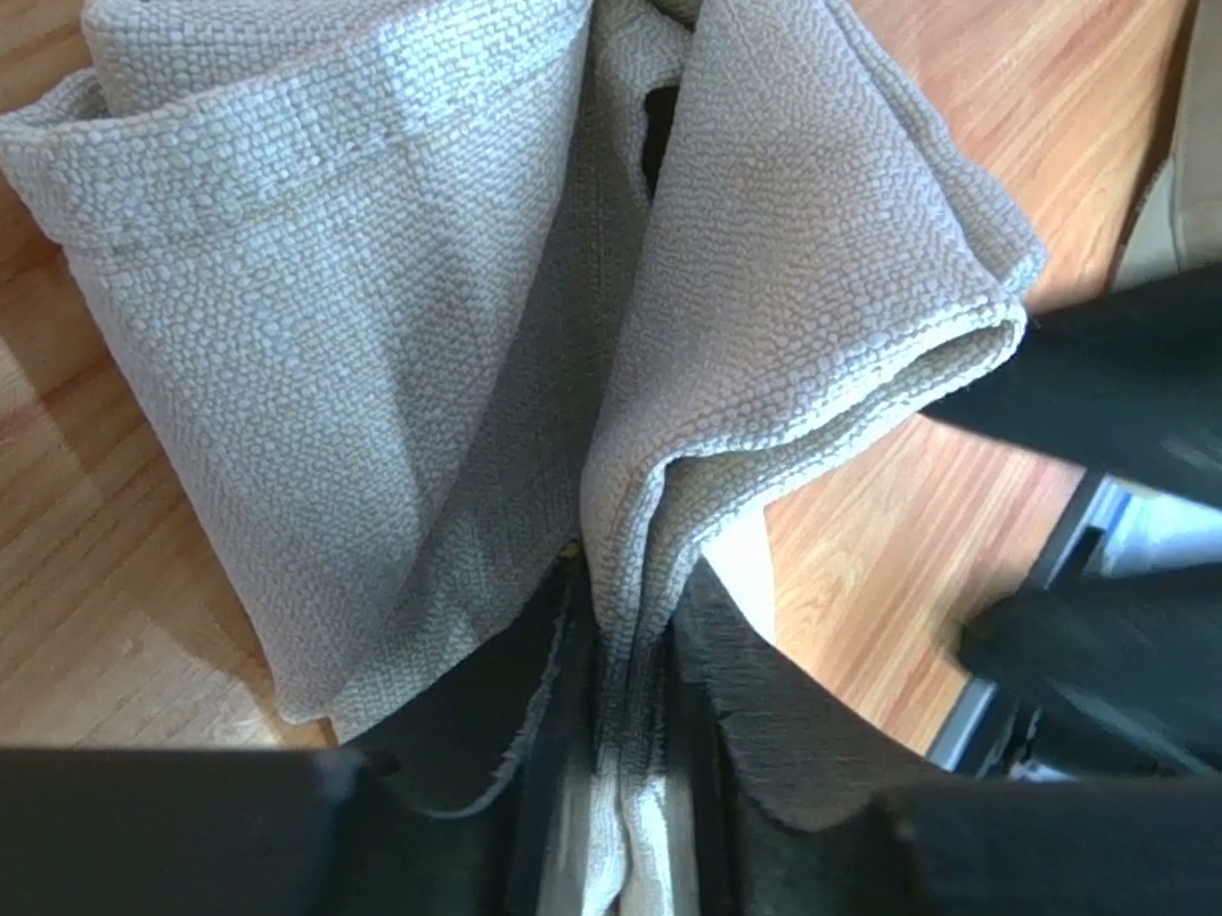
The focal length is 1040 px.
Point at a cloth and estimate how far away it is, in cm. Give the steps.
Position in the image: (470, 356)
Edges: (240, 596), (895, 63)
Size in pixels = sqrt((895 - 240)^2 + (596 - 63)^2) = 844 px
Real size ≈ 9.7 cm
Distance = focal length * real size / size in pixels = 1040 * 9.7 / 844 = 12.0 cm
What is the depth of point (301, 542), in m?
0.114
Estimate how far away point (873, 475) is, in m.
0.290
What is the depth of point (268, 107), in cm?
9.1
